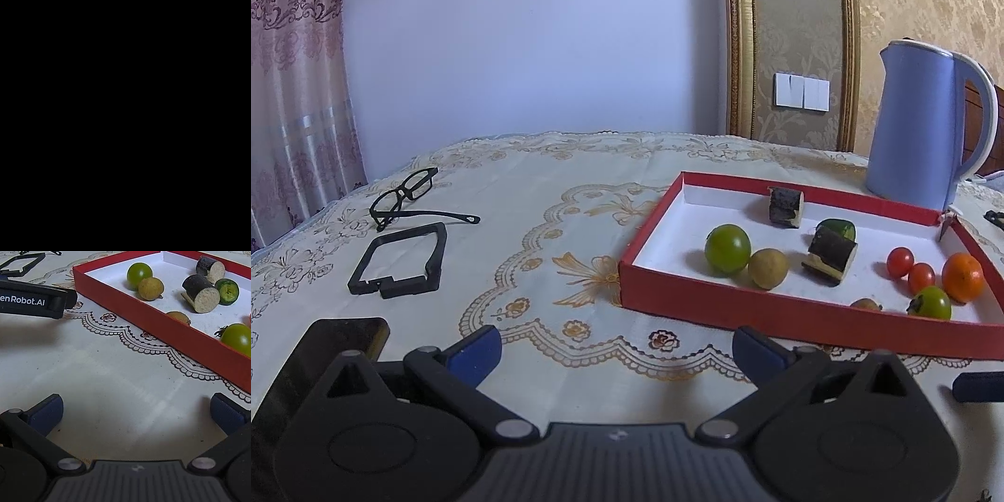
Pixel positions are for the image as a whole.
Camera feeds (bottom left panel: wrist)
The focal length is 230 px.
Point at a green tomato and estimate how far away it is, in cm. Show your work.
Position in the image: (139, 275)
Edges: (128, 281), (148, 265)
Span in the image = sqrt((148 - 128)^2 + (281 - 265)^2) = 26 px
True span ≈ 3.3 cm
Depth = focal length * true span / span in the image = 230 * 3.3 / 26 = 29.2 cm
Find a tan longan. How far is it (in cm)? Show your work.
Position in the image: (150, 288)
Edges: (137, 289), (164, 289)
Span in the image = 164 - 137 = 27 px
True span ≈ 3.0 cm
Depth = focal length * true span / span in the image = 230 * 3.0 / 27 = 25.6 cm
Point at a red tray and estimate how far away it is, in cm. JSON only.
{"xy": [232, 361], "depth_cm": 15.7}
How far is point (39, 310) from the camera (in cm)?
13.5
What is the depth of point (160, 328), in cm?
20.2
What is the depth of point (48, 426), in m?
0.11
